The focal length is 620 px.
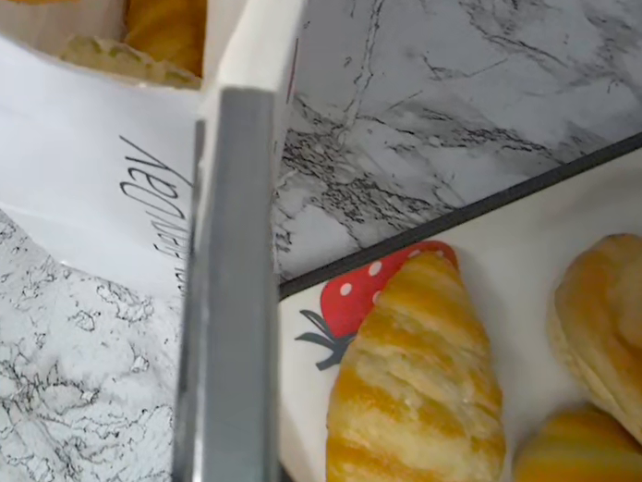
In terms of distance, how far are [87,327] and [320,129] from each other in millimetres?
174

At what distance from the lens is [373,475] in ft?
1.022

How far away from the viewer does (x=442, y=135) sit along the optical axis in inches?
15.52

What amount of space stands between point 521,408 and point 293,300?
105 mm

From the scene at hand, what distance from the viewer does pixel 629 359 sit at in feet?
1.070

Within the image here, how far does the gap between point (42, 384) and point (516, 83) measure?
0.311 m

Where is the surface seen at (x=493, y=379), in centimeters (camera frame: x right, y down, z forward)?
(6.6, 5.2, 33.5)

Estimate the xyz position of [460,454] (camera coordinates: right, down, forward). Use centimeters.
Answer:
(4.8, 7.7, 31.2)

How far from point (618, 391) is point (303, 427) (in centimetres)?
12.7

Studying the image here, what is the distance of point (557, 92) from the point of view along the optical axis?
40.4 cm

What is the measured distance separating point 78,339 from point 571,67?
12.20 inches

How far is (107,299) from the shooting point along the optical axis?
358mm

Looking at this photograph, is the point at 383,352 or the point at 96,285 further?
the point at 96,285

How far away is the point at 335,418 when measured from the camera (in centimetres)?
32.4

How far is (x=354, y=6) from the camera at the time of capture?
1.347 ft

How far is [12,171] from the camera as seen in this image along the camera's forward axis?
18.9 cm

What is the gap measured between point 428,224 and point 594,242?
66mm

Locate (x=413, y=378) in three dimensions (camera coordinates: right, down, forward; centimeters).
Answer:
(3.3, 5.2, 31.5)

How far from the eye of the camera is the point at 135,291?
360 mm
